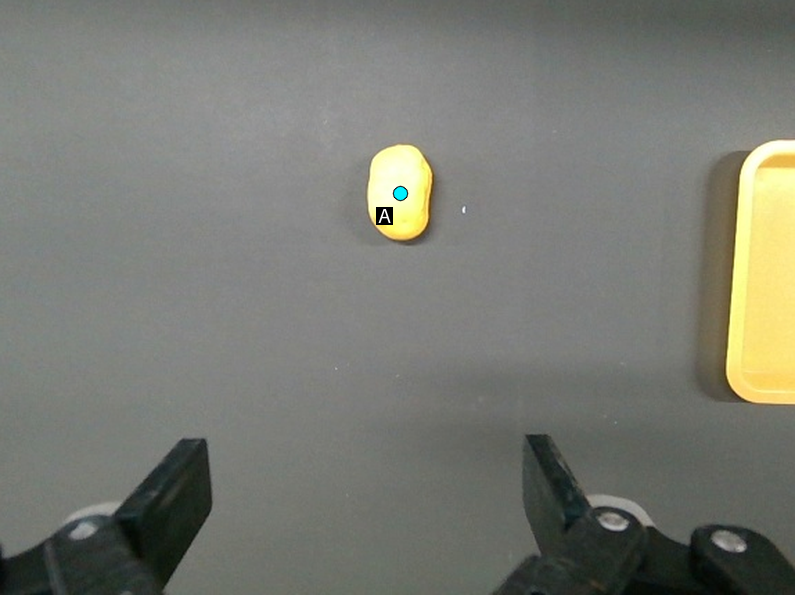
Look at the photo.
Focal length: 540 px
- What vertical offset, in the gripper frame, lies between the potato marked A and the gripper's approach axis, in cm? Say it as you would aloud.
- up ten centimetres
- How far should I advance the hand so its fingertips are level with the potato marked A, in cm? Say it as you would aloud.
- thirty-six centimetres
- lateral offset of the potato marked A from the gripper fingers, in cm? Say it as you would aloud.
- right one centimetre
